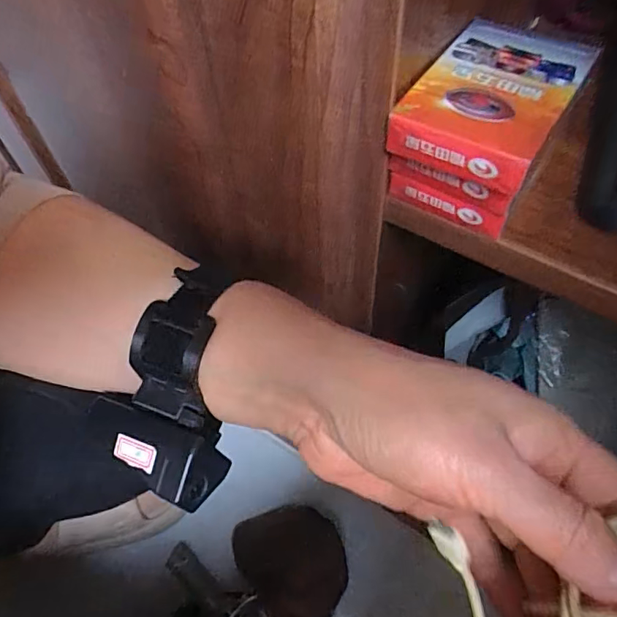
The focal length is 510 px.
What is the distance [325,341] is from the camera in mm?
207

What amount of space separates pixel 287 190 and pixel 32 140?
0.293m

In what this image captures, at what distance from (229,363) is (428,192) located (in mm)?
123

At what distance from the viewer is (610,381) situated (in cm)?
44.7

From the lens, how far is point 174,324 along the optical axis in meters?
0.227

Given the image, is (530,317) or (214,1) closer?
(214,1)

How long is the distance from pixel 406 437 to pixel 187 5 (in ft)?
0.634

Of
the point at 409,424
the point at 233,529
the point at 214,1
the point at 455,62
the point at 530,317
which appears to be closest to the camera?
the point at 409,424

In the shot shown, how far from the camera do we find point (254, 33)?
0.645 ft

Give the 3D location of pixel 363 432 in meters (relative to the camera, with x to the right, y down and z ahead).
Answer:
(0.020, 0.046, 0.188)

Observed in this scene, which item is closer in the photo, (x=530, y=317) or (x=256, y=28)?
(x=256, y=28)

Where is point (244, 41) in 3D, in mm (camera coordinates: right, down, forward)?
(-25, -106, 204)

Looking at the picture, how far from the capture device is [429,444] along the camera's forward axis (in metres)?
0.176

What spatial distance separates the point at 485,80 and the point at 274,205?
0.116 m

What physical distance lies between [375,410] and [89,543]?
551 mm

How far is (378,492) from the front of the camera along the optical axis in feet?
0.735

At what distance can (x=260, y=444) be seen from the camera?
0.674 m

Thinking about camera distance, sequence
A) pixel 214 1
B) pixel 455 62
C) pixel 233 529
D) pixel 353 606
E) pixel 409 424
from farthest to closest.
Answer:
pixel 233 529
pixel 353 606
pixel 455 62
pixel 214 1
pixel 409 424

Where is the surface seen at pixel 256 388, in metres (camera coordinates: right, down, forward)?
(-0.022, 0.034, 0.215)

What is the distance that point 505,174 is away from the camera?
7.80 inches

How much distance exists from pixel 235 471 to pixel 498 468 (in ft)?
1.772

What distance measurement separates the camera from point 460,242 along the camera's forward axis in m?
0.258

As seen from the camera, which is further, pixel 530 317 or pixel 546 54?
pixel 530 317
